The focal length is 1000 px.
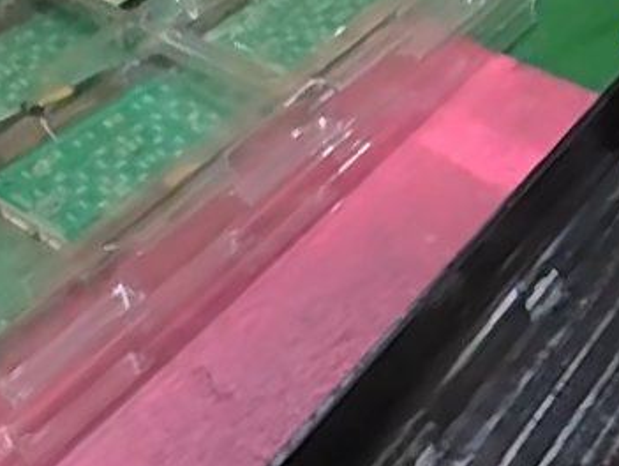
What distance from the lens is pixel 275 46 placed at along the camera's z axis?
395mm

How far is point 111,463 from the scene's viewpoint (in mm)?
291

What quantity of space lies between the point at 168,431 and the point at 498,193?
155 millimetres

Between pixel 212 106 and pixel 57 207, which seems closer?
pixel 57 207

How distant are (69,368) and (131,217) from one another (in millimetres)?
57

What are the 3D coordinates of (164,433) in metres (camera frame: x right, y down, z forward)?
(-0.044, 0.061, 0.300)

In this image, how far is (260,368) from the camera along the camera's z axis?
1.042 ft

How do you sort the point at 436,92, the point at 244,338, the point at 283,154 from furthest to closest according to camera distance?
the point at 436,92, the point at 283,154, the point at 244,338

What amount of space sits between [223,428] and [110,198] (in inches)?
3.44

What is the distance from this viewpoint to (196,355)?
319 mm

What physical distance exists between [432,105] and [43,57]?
0.516 feet

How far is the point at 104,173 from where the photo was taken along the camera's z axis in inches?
13.50

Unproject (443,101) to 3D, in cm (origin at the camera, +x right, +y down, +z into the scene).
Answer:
(5.4, -5.3, 41.1)

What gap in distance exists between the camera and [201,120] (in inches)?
14.51

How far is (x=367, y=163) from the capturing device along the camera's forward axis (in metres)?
0.38

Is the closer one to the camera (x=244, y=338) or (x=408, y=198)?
(x=244, y=338)

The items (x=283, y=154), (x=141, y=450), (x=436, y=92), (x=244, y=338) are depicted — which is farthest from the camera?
(x=436, y=92)

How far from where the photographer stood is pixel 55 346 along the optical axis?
0.30 meters

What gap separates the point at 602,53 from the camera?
18.28 inches

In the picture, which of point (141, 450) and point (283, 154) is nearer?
point (141, 450)

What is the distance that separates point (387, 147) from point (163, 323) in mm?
120

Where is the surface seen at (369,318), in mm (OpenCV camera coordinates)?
(20, 28, 333)

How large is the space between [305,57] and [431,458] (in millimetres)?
167
